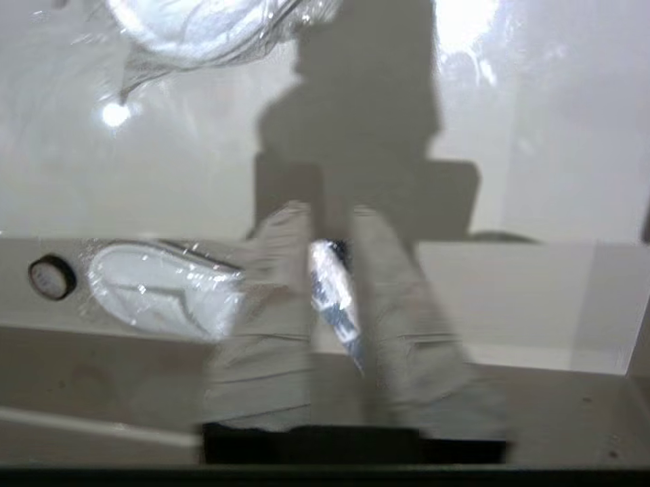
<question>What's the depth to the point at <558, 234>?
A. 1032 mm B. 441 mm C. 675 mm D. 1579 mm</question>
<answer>B. 441 mm</answer>
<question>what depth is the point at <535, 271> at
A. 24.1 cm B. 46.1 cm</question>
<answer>B. 46.1 cm</answer>
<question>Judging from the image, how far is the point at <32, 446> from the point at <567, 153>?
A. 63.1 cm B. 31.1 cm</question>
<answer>A. 63.1 cm</answer>
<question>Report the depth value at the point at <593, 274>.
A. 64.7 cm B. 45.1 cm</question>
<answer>B. 45.1 cm</answer>
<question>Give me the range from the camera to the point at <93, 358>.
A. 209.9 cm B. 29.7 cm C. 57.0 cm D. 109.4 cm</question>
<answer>C. 57.0 cm</answer>
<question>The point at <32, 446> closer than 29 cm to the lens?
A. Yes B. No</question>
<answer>B. No</answer>
